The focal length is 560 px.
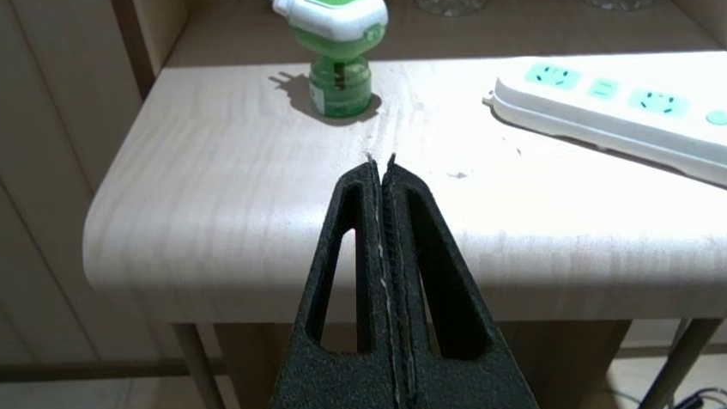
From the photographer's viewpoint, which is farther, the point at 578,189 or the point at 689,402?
the point at 689,402

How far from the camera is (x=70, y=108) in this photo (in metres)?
0.626

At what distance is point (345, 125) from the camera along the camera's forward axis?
0.394m

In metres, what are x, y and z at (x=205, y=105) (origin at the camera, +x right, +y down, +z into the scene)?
(-0.121, -0.076, 0.419)

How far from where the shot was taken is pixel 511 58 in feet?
1.506

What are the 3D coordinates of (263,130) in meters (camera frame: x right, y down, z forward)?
(-0.072, -0.053, 0.393)

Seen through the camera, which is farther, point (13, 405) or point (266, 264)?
point (13, 405)

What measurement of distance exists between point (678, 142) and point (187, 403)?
3.188ft

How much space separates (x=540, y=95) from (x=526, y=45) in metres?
0.126

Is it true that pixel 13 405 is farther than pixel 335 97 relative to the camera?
Yes

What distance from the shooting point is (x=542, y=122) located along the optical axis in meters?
0.373

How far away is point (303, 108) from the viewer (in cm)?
41.1

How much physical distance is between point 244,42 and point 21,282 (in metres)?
0.647

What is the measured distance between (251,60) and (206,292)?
0.226m

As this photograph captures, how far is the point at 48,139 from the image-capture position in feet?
2.154

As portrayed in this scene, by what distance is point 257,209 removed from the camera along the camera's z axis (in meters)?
0.331

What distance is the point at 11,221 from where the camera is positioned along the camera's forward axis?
76.2cm
